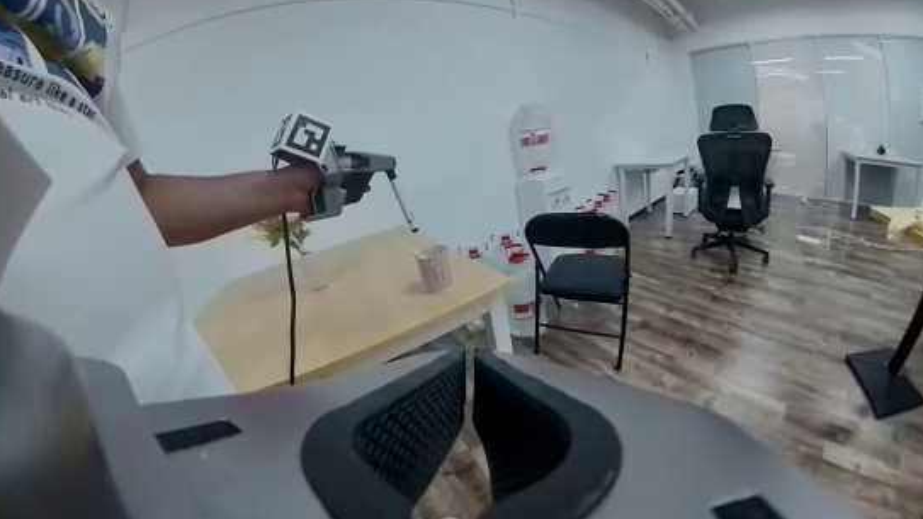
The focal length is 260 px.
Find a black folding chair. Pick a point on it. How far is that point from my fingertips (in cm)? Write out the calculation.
Where the fingertips would meet: at (455, 345), depth ≈ 10.7 cm
Black folding chair: at (587, 266), depth ≈ 129.5 cm
Ahead = object depth − fingertip depth = 129.5 − 10.7 = 118.8 cm
Right of the fingertips ≈ 62.9 cm
Down from the fingertips ≈ 17.0 cm
Distance = √(ahead² + right² + down²) = √(118.8² + 62.9² + 17.0²) = 135.5 cm
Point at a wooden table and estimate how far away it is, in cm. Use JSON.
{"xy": [351, 305], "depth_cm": 63.1}
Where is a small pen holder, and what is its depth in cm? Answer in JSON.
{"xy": [434, 271], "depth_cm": 61.7}
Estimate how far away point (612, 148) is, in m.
2.454
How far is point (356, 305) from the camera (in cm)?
63.1
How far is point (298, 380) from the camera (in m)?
0.391
